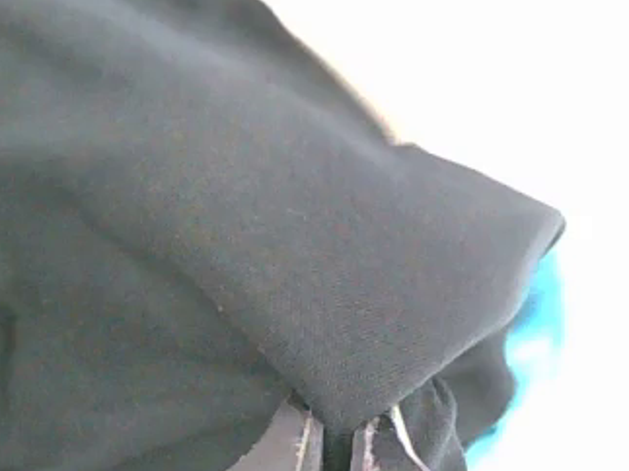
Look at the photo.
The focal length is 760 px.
How far from the camera would you say point x=594, y=26 is (metres)? Return JSON. Answer: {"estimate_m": 0.403}
How far from the camera would you say point x=347, y=2 is (metres)? Return JSON. Answer: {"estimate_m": 0.391}
Please compute the straight-line distance between point x=18, y=150 and point x=12, y=401. (Unit: metres) Return JSON. Answer: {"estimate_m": 0.057}
Which is the more faraway one, point x=291, y=427 or point x=18, y=150? Return JSON. Answer: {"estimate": "point x=18, y=150"}
Figure out whether point x=12, y=401 or point x=367, y=308 is nearer the camera. Return JSON. Answer: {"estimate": "point x=367, y=308"}
Depth to point x=353, y=320, please. (Unit: metres) Return JSON. Answer: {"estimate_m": 0.134}
